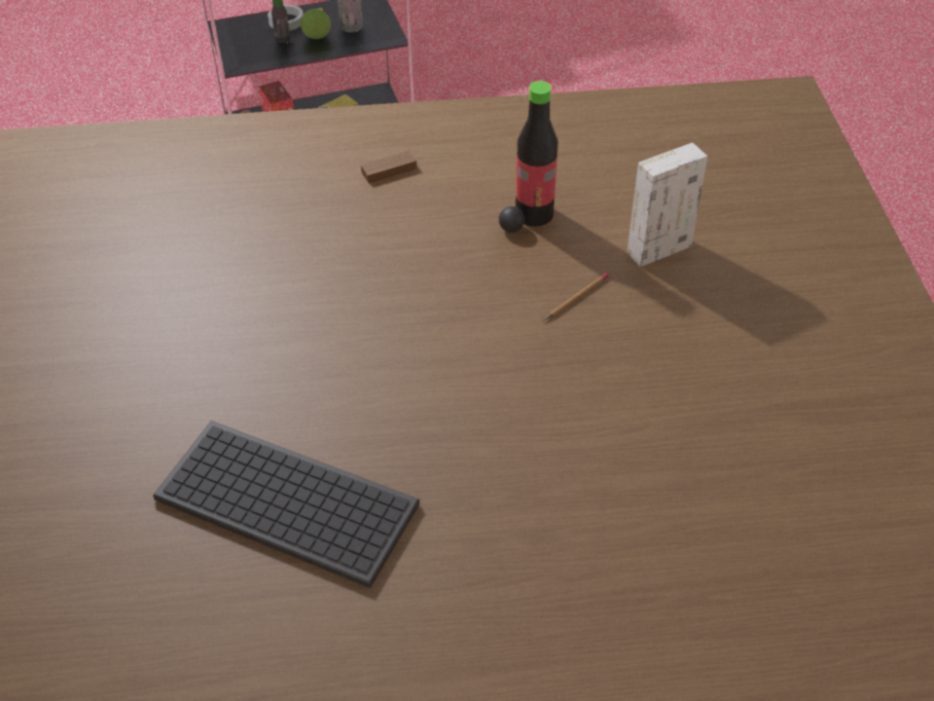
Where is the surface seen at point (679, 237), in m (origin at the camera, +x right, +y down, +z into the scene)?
(0.313, -0.167, 1.707)

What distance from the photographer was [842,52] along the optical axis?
11.964ft

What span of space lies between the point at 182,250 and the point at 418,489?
0.573 meters

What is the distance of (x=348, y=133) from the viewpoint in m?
1.933

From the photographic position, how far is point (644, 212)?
5.383 feet

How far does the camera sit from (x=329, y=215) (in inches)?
70.56

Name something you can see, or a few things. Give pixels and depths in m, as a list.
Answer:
- keyboard [289,502]: 1.410 m
- ball [511,219]: 1.733 m

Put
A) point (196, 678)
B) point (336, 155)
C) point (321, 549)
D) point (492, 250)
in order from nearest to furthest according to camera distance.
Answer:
point (196, 678)
point (321, 549)
point (492, 250)
point (336, 155)

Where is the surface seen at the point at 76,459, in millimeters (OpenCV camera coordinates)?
(-497, 138, 1476)

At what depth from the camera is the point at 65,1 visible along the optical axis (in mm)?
3882

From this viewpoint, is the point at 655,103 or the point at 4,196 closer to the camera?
the point at 4,196

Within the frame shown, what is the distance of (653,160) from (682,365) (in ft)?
0.945

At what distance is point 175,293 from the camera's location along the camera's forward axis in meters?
1.678

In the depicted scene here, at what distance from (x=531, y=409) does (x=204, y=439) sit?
42.3cm

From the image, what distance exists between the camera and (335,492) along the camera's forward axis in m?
1.417

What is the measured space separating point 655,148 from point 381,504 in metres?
0.827

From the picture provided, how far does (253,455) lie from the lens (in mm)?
1457

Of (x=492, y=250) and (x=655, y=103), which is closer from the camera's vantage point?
(x=492, y=250)
